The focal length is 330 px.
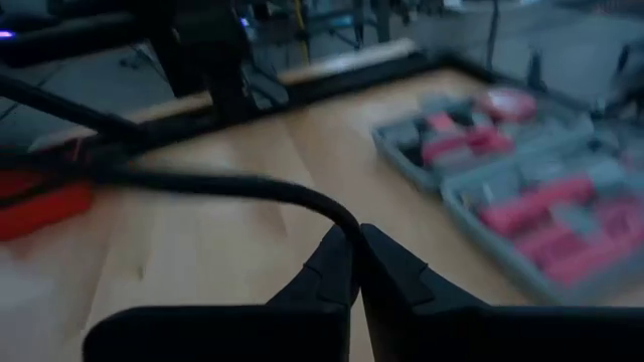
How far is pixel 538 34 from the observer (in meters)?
2.958

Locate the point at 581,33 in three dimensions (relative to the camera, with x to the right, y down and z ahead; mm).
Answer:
(2225, -1293, 2809)

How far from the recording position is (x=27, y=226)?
0.359 meters

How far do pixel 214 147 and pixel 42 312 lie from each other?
0.845 feet

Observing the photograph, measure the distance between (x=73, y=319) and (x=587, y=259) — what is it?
1.267 ft

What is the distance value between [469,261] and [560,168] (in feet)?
0.441

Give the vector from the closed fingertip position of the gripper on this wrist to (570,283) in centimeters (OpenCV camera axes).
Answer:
(14.3, 4.5, 9.4)

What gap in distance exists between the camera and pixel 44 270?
312mm

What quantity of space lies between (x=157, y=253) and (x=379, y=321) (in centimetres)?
28.9

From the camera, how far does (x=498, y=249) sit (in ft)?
0.756

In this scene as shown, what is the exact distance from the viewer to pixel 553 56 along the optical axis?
2.527 meters

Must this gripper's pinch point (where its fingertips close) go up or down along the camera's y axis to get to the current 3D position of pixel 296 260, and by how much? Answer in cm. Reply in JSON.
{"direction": "down", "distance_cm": 4.9}

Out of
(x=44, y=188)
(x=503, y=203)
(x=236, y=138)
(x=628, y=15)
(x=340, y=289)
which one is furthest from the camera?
(x=628, y=15)

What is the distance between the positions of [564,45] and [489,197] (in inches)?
126.30

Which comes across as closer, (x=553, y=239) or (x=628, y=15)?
(x=553, y=239)

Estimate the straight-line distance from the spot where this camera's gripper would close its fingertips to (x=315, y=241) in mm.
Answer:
187

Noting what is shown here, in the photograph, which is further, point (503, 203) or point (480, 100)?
point (480, 100)

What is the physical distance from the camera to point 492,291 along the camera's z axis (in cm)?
23.1

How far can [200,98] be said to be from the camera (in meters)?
0.592

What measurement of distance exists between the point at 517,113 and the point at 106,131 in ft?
1.721

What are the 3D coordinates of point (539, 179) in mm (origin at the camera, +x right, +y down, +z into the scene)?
(190, -2, 287)

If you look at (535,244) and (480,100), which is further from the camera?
(480,100)

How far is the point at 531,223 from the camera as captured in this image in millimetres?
253

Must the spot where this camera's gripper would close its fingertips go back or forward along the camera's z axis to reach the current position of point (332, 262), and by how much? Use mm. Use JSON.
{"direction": "back", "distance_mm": 34}

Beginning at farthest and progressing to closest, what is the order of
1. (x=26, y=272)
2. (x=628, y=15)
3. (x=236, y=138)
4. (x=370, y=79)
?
1. (x=628, y=15)
2. (x=370, y=79)
3. (x=236, y=138)
4. (x=26, y=272)

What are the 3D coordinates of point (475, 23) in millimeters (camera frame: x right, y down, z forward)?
(1539, -1625, 3315)

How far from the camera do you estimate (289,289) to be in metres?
0.064
